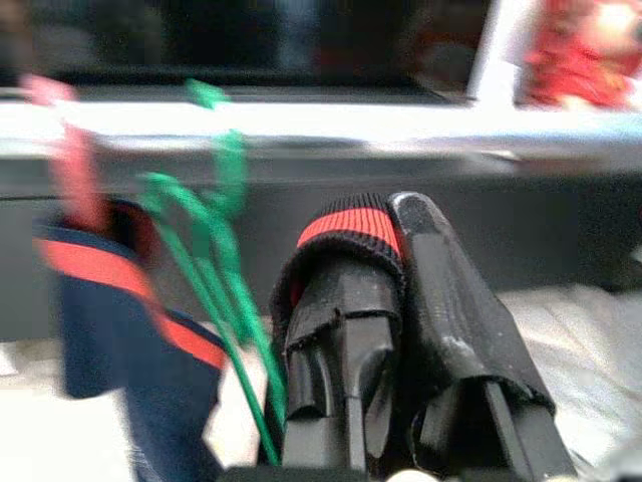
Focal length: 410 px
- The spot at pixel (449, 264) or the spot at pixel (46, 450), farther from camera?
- The spot at pixel (46, 450).
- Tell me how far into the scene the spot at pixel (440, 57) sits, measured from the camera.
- 0.894 m.
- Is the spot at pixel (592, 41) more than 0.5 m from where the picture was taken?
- Yes.
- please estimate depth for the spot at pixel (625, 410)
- 0.981 m.
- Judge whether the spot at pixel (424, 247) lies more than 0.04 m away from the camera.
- Yes.
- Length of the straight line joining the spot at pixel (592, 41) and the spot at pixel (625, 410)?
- 0.859 m.
